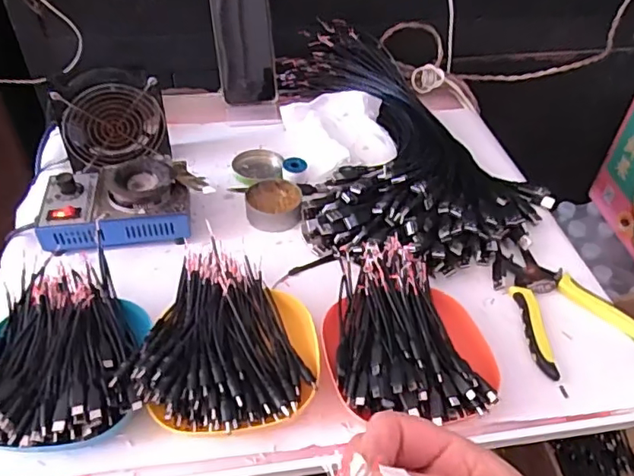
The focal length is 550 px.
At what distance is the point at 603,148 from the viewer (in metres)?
1.014

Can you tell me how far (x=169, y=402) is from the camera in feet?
1.323

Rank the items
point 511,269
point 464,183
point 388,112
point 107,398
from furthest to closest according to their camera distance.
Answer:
point 388,112
point 464,183
point 511,269
point 107,398

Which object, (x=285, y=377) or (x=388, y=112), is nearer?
(x=285, y=377)

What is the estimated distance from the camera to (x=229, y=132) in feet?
2.447

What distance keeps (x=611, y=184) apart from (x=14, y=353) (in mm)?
1000

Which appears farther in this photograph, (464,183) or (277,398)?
(464,183)

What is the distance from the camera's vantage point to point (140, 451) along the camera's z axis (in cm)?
42.3

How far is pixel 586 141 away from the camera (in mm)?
1009

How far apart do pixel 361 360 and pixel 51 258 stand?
0.983 feet

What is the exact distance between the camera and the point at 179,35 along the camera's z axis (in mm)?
754

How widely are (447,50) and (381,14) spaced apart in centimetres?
11.3

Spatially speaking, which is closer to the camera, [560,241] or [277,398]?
[277,398]

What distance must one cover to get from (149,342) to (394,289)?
8.31 inches

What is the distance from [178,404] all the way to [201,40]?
0.519 meters

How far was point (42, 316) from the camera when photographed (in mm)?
462

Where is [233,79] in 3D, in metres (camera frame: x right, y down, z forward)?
(-0.115, -0.219, 0.760)

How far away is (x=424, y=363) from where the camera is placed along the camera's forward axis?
0.432 metres

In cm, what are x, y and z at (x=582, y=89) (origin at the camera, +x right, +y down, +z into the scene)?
(46.2, -25.8, 95.5)

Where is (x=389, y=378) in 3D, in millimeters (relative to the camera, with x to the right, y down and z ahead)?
(55, 106, 415)

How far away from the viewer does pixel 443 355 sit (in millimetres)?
438

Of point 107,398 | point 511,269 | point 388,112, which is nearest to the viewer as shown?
point 107,398

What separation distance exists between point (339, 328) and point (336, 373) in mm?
47
